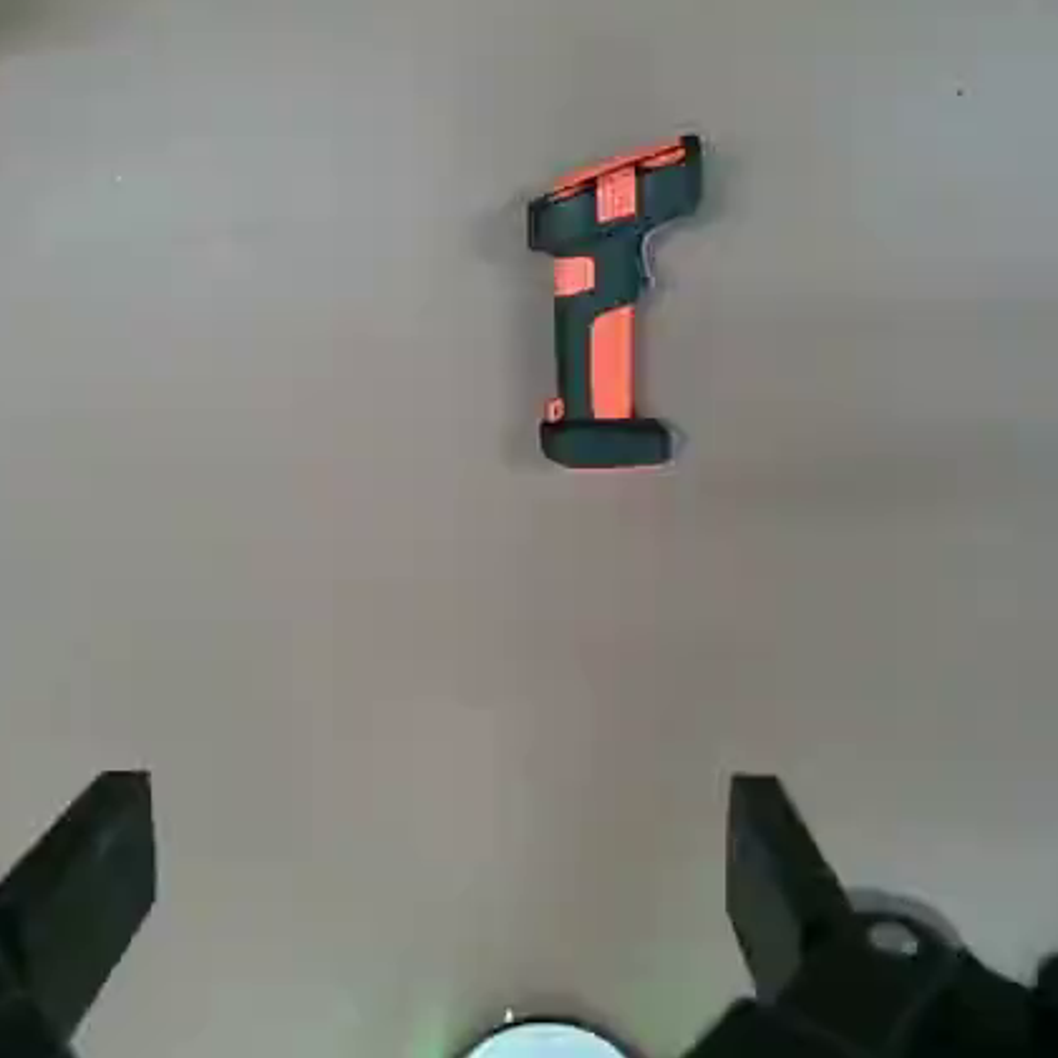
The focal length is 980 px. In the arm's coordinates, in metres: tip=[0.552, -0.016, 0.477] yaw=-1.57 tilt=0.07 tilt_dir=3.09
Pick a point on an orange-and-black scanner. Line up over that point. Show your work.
Orange-and-black scanner: pixel (598, 217)
Where the gripper would land: (500, 403)
Gap right in the image ≈ 0.056 m
Gap up in the image ≈ 0.111 m
Image right, in the arm's axes = (cos(yaw), sin(yaw)) = (cos(-1.57), sin(-1.57)) = (0.001, -1.000)
Image up, in the arm's axes = (-sin(yaw), cos(yaw)) = (1.000, 0.001)
Move = gap right × image right + gap up × image up = 0.056 × (0.001, -1.000) + 0.111 × (1.000, 0.001) = (0.111, -0.056) m
Target = tip + move = (0.552, -0.016) + (0.111, -0.056) = (0.663, -0.072) m
Length of the move = √(0.111² + (-0.056)²) = 0.124 m
Lined up before moving (within 0.02 m)? 0.124 ≥ 0.02, so no
